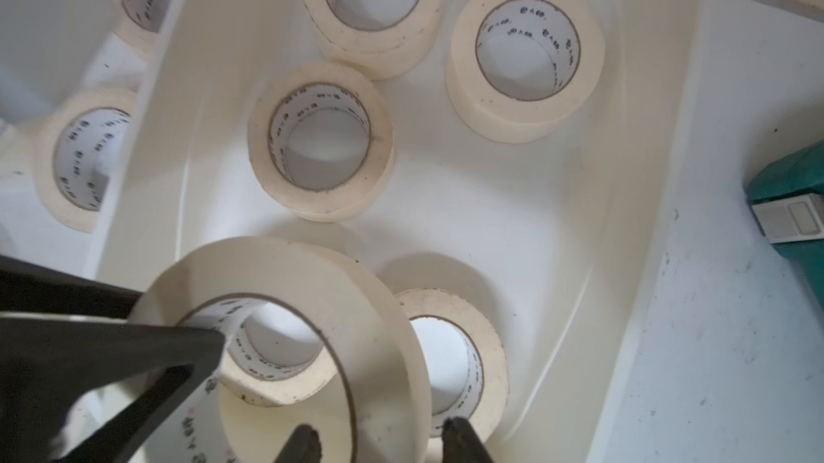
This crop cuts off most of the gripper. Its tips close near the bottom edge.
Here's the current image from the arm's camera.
[request] Fingertips: closer than 50 cm to the roll near <525, 7>? Write 1 for yes and 0 for no.
[reply] 1
